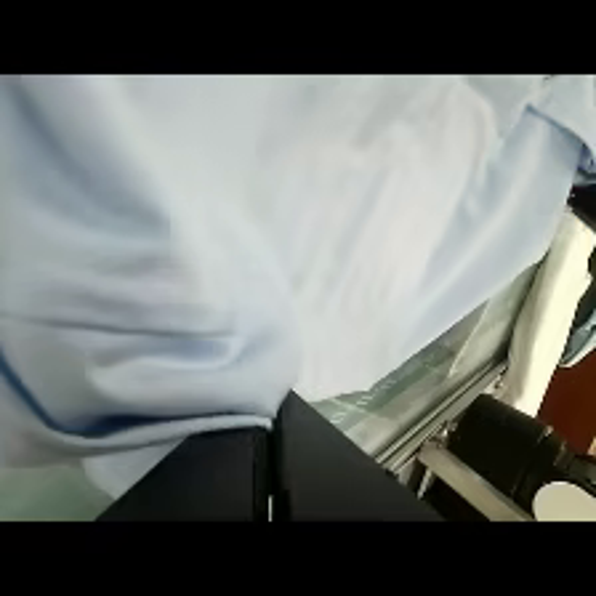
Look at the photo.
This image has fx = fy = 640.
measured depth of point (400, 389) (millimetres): 502
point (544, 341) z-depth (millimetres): 762
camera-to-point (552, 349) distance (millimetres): 804
